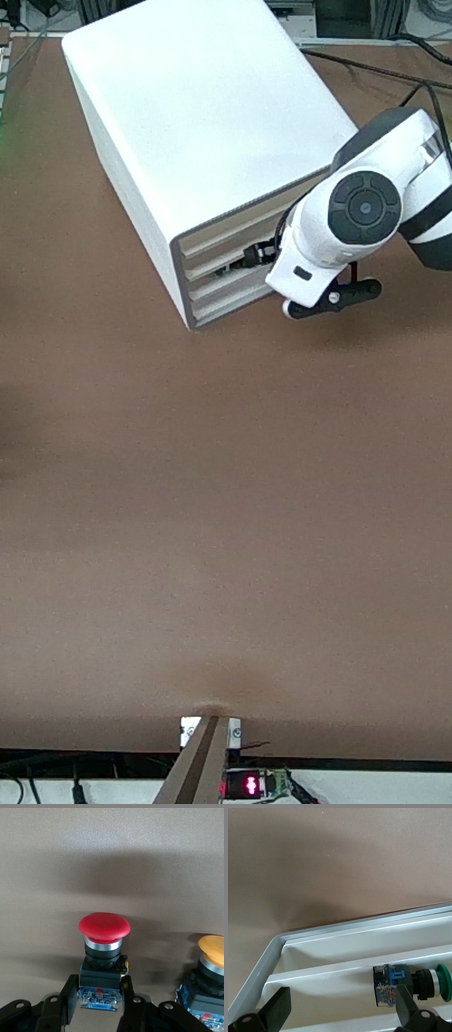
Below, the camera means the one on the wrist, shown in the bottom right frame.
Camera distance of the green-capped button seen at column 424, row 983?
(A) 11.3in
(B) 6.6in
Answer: (B)
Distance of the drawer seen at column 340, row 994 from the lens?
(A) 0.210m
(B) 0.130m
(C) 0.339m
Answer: (A)
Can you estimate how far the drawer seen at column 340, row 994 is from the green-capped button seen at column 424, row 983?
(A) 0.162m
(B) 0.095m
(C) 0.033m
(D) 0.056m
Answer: (B)
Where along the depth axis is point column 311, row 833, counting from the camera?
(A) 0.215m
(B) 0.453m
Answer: (A)
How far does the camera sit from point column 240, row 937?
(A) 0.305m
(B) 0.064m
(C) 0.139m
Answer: (A)
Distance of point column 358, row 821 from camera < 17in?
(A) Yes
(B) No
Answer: (A)
